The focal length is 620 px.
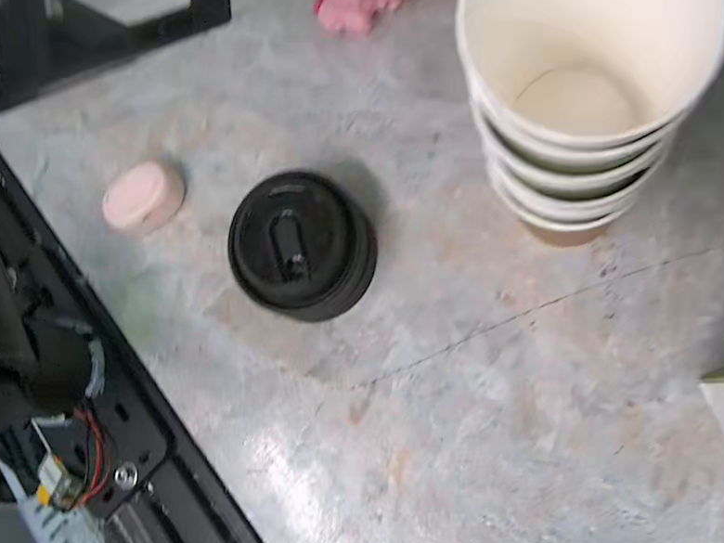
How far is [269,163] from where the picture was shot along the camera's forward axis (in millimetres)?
472

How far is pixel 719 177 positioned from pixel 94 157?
46.5 cm

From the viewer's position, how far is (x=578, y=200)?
27.7cm

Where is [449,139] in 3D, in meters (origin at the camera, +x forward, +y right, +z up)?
(0.438, 0.064, 0.088)

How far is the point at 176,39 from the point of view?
212 mm

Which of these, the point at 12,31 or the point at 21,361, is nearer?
the point at 12,31

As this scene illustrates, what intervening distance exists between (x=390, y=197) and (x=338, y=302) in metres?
0.082

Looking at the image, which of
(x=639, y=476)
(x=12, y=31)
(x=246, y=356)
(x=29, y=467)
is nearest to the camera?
(x=12, y=31)

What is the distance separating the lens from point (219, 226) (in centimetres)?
47.5

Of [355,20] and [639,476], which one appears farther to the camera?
[355,20]

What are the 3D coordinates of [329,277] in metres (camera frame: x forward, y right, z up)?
(0.394, -0.018, -0.003)

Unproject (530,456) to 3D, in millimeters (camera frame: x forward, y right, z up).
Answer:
(384, 104, -105)

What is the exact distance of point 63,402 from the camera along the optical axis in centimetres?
44.3

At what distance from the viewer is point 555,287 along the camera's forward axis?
0.398 metres

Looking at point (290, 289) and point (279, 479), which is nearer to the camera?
point (290, 289)

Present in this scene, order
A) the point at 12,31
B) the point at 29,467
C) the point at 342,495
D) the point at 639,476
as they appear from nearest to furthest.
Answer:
the point at 12,31 → the point at 639,476 → the point at 342,495 → the point at 29,467

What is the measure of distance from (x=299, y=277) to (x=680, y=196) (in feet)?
0.803

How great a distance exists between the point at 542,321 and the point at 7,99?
0.317 metres

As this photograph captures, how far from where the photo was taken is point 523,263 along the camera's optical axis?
407 millimetres

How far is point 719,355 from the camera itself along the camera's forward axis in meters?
0.365

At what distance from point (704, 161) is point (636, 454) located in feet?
0.580

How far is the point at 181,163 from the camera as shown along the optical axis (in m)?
0.495

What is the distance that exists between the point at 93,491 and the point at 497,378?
0.283 metres
